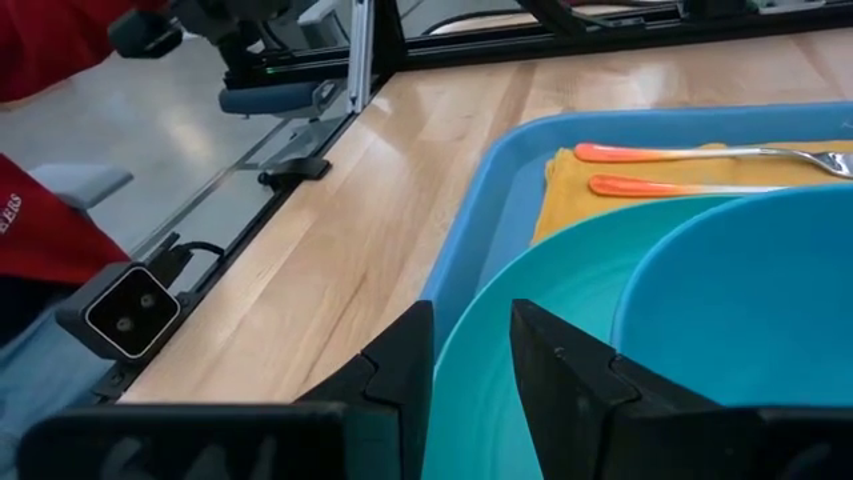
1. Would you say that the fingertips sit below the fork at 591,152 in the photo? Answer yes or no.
yes
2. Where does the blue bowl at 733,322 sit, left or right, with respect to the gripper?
right
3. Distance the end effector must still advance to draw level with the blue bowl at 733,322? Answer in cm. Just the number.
3.0
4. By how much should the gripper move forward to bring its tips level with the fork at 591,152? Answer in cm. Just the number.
21.4
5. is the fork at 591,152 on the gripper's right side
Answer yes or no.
yes
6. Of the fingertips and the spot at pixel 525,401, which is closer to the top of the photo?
the fingertips
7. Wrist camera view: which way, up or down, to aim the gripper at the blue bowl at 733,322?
down
